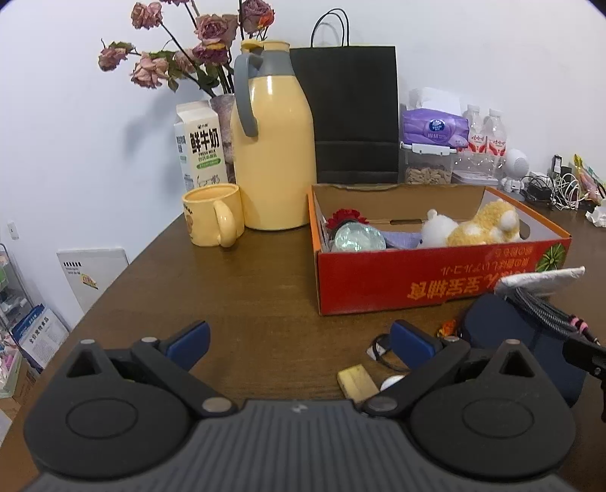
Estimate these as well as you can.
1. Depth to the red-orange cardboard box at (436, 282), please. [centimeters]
The depth is 24.9 centimeters.
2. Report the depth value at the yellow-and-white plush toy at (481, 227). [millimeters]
Maybe 252 millimeters.
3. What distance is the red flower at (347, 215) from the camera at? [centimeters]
Around 40.9 centimeters.
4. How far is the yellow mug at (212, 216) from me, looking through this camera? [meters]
That's 0.401 meters.
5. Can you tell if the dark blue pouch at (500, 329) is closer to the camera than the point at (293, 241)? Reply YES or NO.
YES
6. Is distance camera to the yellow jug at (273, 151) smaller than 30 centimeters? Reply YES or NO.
NO
